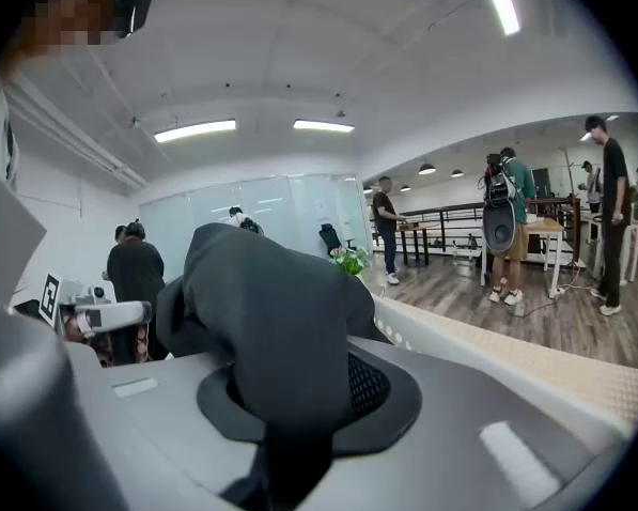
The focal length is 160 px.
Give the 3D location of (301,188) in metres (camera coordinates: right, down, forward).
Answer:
(-0.383, -1.524, 3.496)

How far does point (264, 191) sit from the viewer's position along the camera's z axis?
3144mm

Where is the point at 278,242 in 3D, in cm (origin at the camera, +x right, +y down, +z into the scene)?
(-86.4, -28.4, 335.9)

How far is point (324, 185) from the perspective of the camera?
3.742 m

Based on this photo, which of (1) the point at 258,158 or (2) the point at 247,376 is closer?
(2) the point at 247,376

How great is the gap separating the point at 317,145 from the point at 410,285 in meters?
3.701

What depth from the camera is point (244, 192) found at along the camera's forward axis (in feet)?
9.730

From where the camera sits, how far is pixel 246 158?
9.524 ft

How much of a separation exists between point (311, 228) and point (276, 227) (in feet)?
2.680

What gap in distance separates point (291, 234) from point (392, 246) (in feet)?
6.833

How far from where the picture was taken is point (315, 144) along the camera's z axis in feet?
11.517

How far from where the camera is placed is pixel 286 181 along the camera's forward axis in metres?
3.324

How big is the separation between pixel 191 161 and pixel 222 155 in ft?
2.139

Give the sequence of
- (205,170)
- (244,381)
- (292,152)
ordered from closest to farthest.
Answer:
(244,381), (205,170), (292,152)

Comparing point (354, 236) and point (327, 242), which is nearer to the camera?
point (327, 242)

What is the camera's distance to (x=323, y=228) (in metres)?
3.684

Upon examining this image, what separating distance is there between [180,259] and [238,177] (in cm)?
200.8

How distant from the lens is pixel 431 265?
253.0 centimetres

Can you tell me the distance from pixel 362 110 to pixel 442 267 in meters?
3.588

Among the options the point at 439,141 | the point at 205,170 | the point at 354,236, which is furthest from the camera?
the point at 354,236

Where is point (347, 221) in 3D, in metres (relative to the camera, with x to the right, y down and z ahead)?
(0.756, -0.876, 4.129)

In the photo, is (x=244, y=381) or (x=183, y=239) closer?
(x=244, y=381)

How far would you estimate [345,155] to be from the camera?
3900 millimetres
